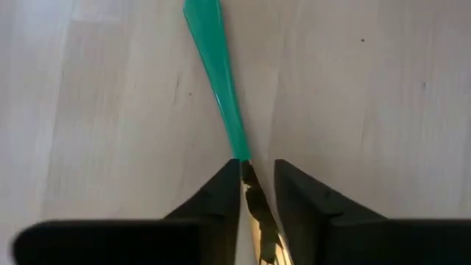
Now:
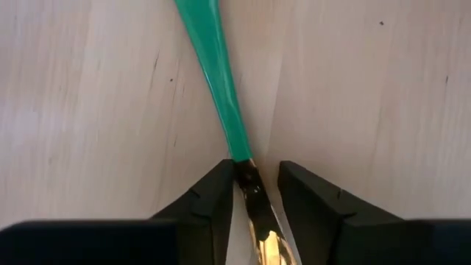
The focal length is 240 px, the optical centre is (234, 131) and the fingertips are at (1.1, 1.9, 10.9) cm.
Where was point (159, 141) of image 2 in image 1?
[181, 143]
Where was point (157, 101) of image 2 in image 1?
[180, 111]
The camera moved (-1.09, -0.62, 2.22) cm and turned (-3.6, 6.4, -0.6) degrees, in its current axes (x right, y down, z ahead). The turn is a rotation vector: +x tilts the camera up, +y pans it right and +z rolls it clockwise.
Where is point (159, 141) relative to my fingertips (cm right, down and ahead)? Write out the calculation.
In image 1: (181, 143)
Lens distortion: small
Without the rotation = (181, 143) rotated by (3.6, -6.4, 0.6) degrees = (152, 127)
Parallax in y = 127 - 141 = -14 px
Pixels from centre = 127 - 131 = -4 px
Depth = (focal length · move down - pixels from centre · move ahead) / parallax = (240 · (-0.62) - (-4) · 2.22) / (-14) = (-148.8 - (-8.88)) / (-14) = -139.92 / (-14) = 10.0 cm
Right of the camera = (x - centre x) · depth / focal length = (159 - 234) · 10.0 / 240 = -3.1 cm
Down from the camera = (y - centre y) · depth / focal length = (141 - 131) · 10.0 / 240 = 0.4 cm
From the fingertips = (right, down, depth) - fingertips = (-3.1, 0.4, 10.0) - (1.1, 1.9, 10.9) = (-4.2, -1.5, -0.9) cm
Between the fingers? maybe
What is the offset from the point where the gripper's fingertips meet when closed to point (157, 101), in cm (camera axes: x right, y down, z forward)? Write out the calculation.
In image 1: (180, 111)
Lens distortion: small
Without the rotation = (180, 111) rotated by (3.6, -6.4, 0.6) degrees = (151, 94)
Parallax in y = 94 - 101 = -7 px, too small to triangulate
Estimated depth ≈ 10.0 cm
Right of the camera = (x - centre x) · depth / focal length = (157 - 234) · 10.0 / 240 = -3.2 cm
Down from the camera = (y - centre y) · depth / focal length = (101 - 131) · 10.0 / 240 = -1.2 cm
From the fingertips = (right, down, depth) - fingertips = (-3.2, -1.2, 10.0) - (1.1, 1.9, 10.9) = (-4.3, -3.1, -0.9) cm
Between the fingers? no
